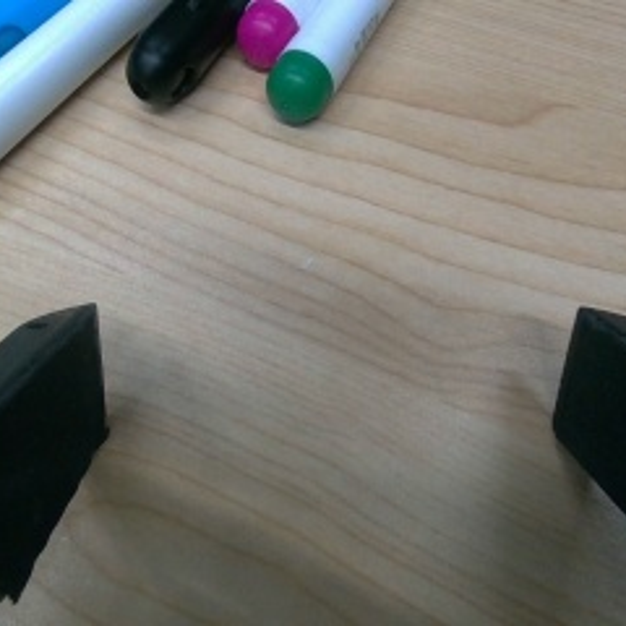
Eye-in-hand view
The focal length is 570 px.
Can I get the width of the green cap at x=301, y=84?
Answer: around 1.5 cm
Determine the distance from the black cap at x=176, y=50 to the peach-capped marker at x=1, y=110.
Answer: around 4.1 cm
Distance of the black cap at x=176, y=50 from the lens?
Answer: around 12.8 cm
